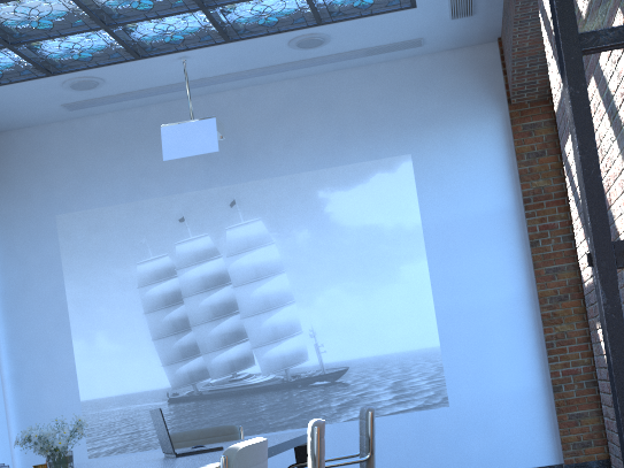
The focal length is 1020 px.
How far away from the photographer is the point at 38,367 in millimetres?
9826

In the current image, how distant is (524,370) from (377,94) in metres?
2.89

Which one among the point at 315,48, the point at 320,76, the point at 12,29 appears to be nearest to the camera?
the point at 12,29

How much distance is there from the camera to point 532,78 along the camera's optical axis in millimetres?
8903

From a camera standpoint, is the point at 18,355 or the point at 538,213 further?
the point at 18,355

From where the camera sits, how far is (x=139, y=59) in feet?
28.7

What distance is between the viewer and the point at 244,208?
9.70 m

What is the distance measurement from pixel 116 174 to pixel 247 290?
1.70 metres

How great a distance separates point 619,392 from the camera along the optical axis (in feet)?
6.74

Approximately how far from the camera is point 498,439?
9033 mm

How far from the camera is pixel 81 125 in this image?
33.1ft

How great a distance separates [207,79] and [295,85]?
860 millimetres

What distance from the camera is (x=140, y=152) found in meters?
9.94

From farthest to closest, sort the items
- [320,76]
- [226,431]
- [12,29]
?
1. [320,76]
2. [12,29]
3. [226,431]

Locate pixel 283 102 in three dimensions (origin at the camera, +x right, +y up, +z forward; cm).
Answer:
(-26, 122, 978)

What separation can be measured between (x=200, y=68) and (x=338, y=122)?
1.38 m

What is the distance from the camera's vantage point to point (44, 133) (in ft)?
33.2

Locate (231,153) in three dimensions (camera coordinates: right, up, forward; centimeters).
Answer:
(-75, 75, 979)

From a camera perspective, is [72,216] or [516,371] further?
[72,216]

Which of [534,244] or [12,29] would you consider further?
[534,244]

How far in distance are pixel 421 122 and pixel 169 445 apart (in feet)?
16.0

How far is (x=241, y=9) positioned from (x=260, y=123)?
1898mm

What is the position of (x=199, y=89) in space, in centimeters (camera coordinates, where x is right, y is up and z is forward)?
(-104, 133, 971)
